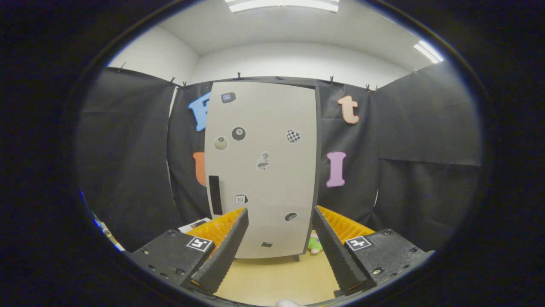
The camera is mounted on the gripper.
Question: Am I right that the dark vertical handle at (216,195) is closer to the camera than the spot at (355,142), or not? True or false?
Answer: True.

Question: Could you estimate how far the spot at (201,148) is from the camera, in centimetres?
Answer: 113.1 cm.

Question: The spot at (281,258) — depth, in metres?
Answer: 0.595 m.

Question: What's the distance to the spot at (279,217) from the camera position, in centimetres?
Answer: 45.8 cm.

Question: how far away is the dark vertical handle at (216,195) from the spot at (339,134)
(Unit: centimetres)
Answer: 101.7 cm.

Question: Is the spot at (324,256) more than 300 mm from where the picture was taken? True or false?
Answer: True.

